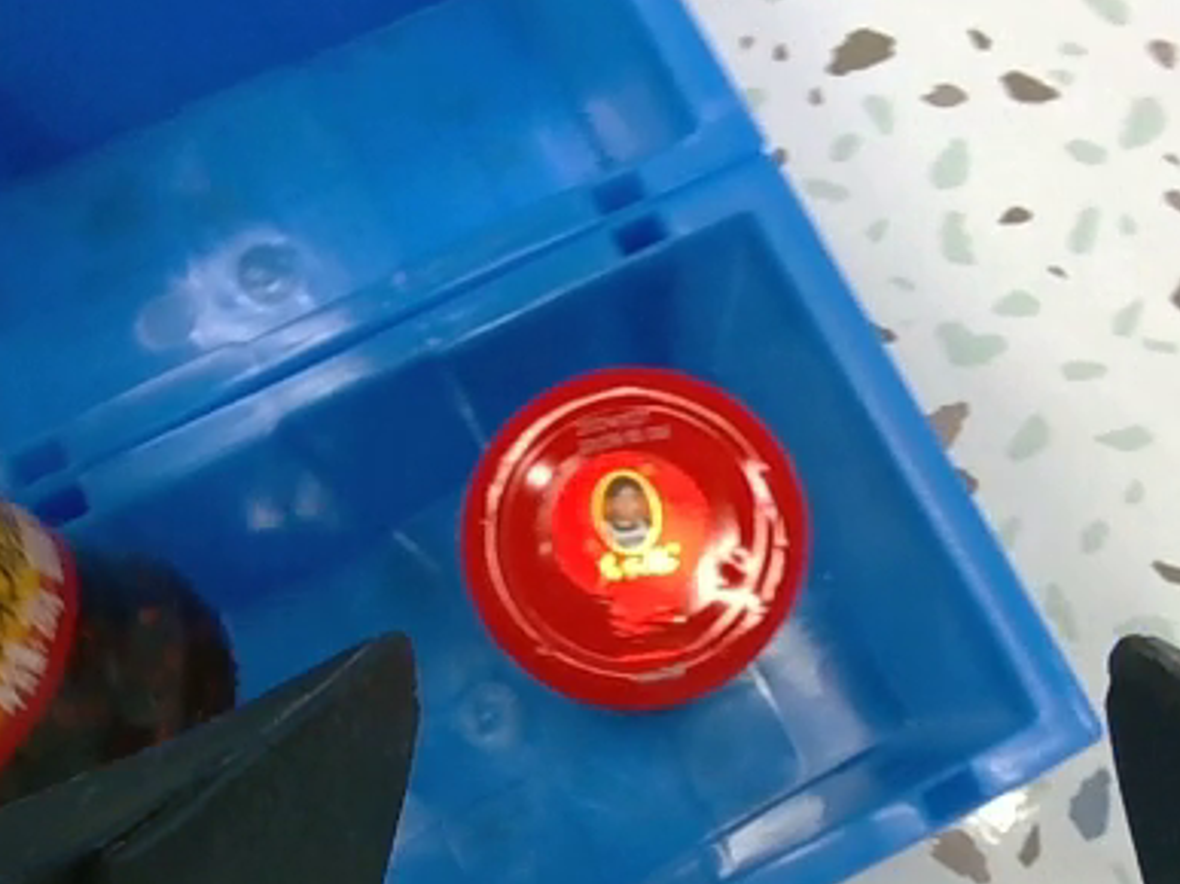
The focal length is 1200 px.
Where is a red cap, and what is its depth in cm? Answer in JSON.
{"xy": [635, 516], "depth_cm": 22.8}
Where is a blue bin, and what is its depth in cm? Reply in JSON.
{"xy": [248, 123], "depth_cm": 37.7}
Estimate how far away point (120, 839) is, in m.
0.087
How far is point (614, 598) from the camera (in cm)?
22.4
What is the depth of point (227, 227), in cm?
37.0
